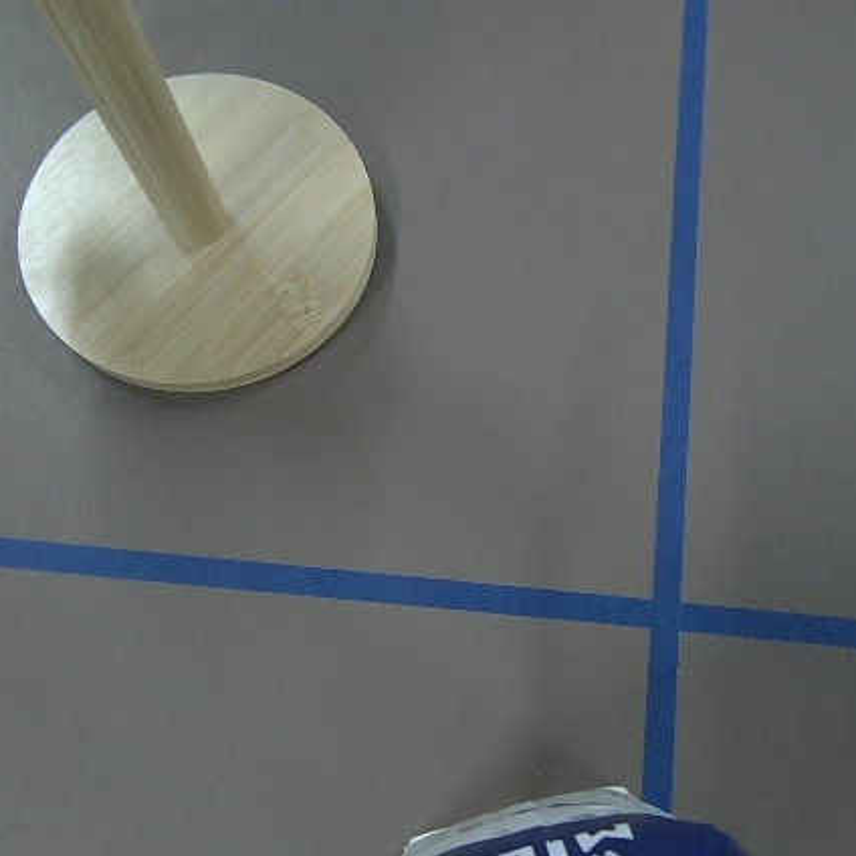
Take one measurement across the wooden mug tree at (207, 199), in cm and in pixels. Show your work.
True span: about 12.7 cm
Edges: (30, 185), (374, 213)
Span in pixels = sqrt((374 - 30)^2 + (213 - 185)^2) = 345 px
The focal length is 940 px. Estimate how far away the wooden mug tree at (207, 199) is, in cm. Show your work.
Depth = focal length * true span / span in pixels = 940 * 12.7 / 345 = 34.6 cm
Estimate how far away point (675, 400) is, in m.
0.346
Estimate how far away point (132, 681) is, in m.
0.311
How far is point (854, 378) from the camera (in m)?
0.352
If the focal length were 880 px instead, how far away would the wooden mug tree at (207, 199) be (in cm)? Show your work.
Depth = focal length * true span / span in pixels = 880 * 12.7 / 345 = 32.4 cm
